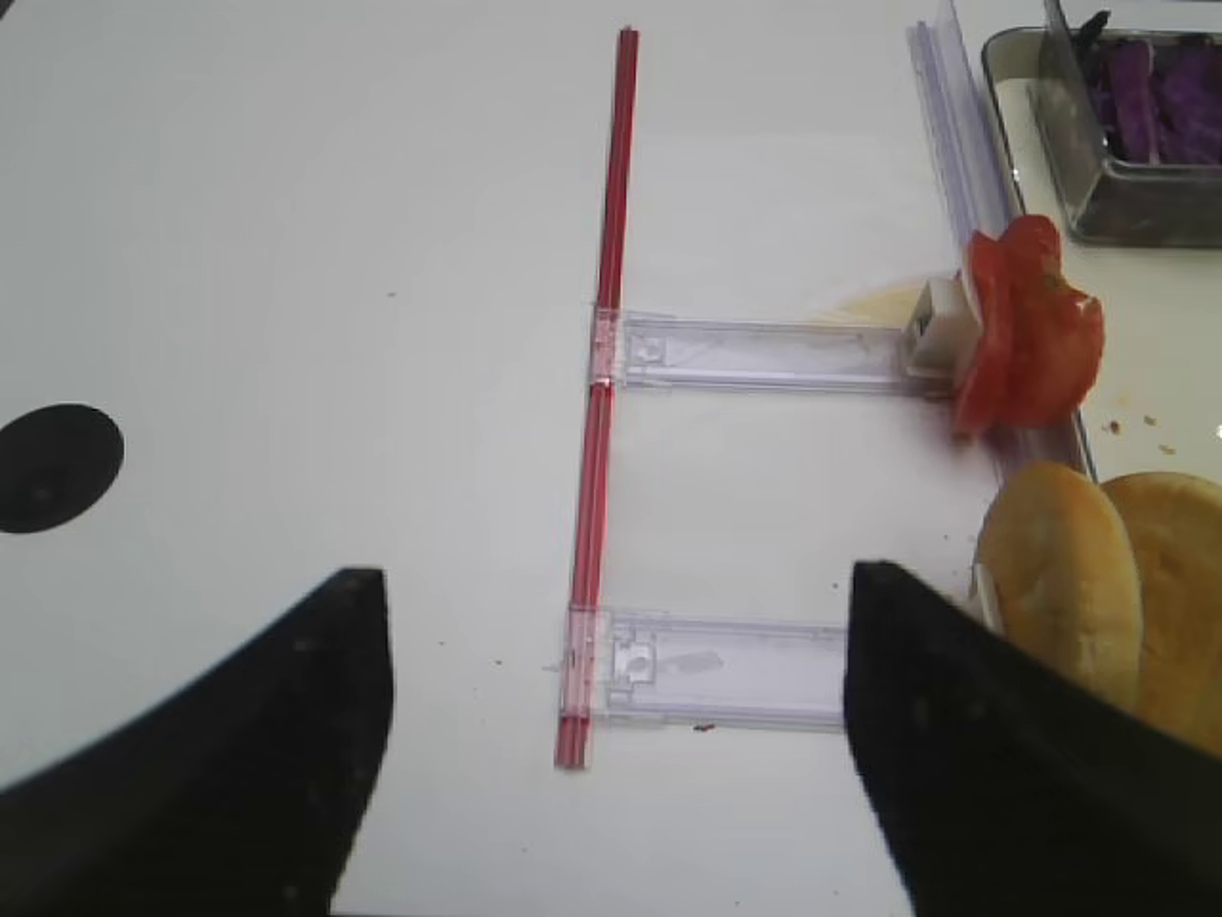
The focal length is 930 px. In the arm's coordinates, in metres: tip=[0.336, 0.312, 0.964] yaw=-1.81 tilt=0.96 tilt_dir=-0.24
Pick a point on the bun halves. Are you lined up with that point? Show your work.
Bun halves: at (1108, 600)
Where the gripper would land if lowered vertically: (615, 870)
Error right in the picture: about 0.125 m
Error up in the picture: about 0.047 m
Picture right, in the arm's axes = (cos(yaw), sin(yaw)) = (cos(-1.81), sin(-1.81)) = (-0.237, -0.972)
Picture up, in the arm's axes = (-sin(yaw), cos(yaw)) = (0.972, -0.237)
Move = error right * picture right + error up * picture up = 0.125 * (-0.237, -0.972) + 0.047 * (0.972, -0.237) = (0.016, -0.133) m
Target = tip + move = (0.336, 0.312) + (0.016, -0.133) = (0.352, 0.179) m
Length of the move = sqrt(0.016^2 + (-0.133)^2) = 0.134 m
Lined up (within 0.02 m)? 0.134 >= 0.02, so no
